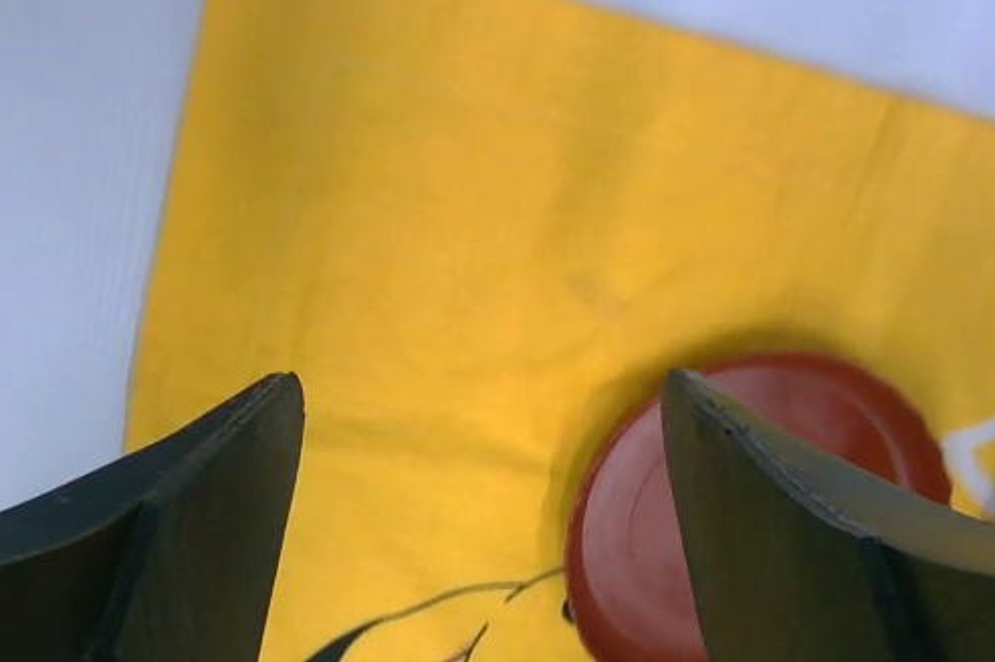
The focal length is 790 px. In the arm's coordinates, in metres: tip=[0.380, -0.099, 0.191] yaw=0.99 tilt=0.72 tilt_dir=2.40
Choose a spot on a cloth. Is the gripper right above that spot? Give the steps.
Cloth: pixel (471, 200)
Where the gripper would land: (428, 274)
Gap right in the picture ≈ 0.017 m
Gap up in the picture ≈ 0.029 m
Picture right, in the arm's axes = (cos(yaw), sin(yaw)) = (cos(0.99), sin(0.99)) = (0.549, 0.836)
Picture up, in the arm's axes = (-sin(yaw), cos(yaw)) = (-0.836, 0.549)
Move = gap right × picture right + gap up × picture up = 0.017 × (0.549, 0.836) + 0.029 × (-0.836, 0.549) = (-0.015, 0.030) m
Target = tip + move = (0.380, -0.099) + (-0.015, 0.030) = (0.365, -0.069) m
Distance to move = √((-0.015)² + 0.030²) = 0.034 m
Lined up (within 0.02 m)? 0.034 ≥ 0.02, so no
